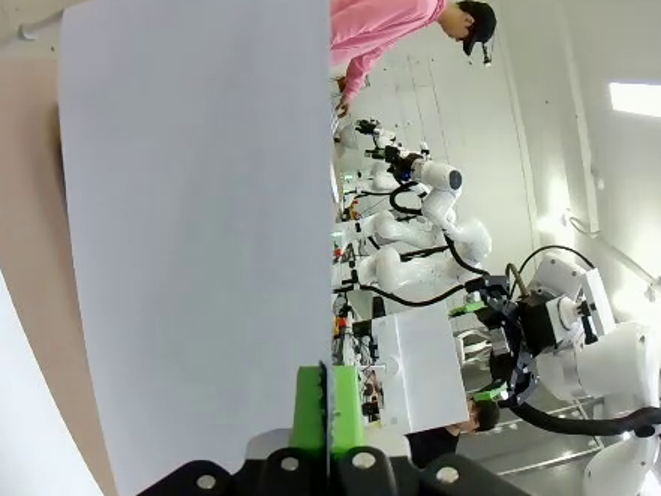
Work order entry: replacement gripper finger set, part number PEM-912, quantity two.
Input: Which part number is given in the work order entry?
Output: PEM-912
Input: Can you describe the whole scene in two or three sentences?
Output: A gripper with bright green fingers is in front of a large, plain pale sheet or panel, with a brown surface showing beside it. The rest of the view, turned on its side, shows a bright white-walled room with several white robot arms and black cables. A person in a pink top and black cap is there, along with another dark-haired person.
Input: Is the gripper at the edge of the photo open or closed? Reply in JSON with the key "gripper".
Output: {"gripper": "closed"}
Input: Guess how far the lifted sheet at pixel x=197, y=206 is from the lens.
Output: From the viewpoint of this photo, the lifted sheet at pixel x=197, y=206 is 0.17 m away.
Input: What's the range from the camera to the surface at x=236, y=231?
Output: The surface at x=236, y=231 is at a depth of 0.17 m.
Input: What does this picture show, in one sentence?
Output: It shows a robotics workspace, seen sideways, with a large pale panel, white robot arms and people in the background.
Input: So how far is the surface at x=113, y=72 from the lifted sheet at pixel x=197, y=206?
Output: The lifted sheet at pixel x=197, y=206 lies at a distance from the surface at x=113, y=72 of about 0.06 m.
